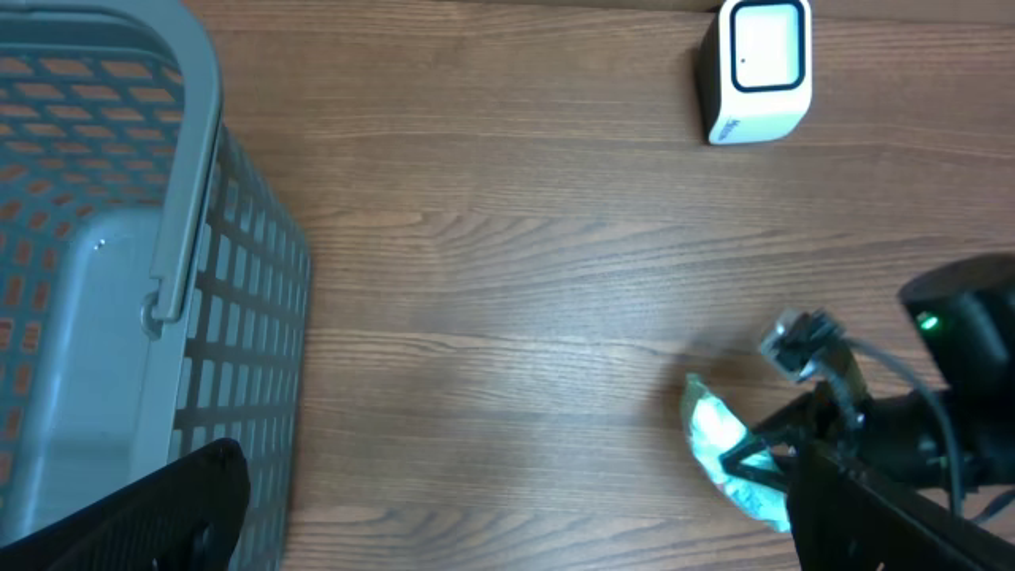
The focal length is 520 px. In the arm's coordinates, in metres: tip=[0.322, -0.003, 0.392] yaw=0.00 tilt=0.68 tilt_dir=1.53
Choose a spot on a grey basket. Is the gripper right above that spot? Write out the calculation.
Grey basket: at (156, 259)
Spot straight below the gripper: (493, 417)
Offset right in the image ≈ -0.150 m
Offset up in the image ≈ 0.070 m
Image right, in the arm's axes = (cos(yaw), sin(yaw)) = (cos(0.00), sin(0.00)) = (1.000, 0.000)
Image up, in the arm's axes = (-sin(yaw), cos(yaw)) = (0.000, 1.000)
Move = offset right × image right + offset up × image up = -0.150 × (1.000, 0.000) + 0.070 × (0.000, 1.000) = (-0.150, 0.070) m
New position = tip + move = (0.322, -0.003) + (-0.150, 0.070) = (0.172, 0.067) m
Distance to move = √((-0.150)² + 0.070²) = 0.166 m
Lined up (within 0.02 m)? 0.166 ≥ 0.02, so no
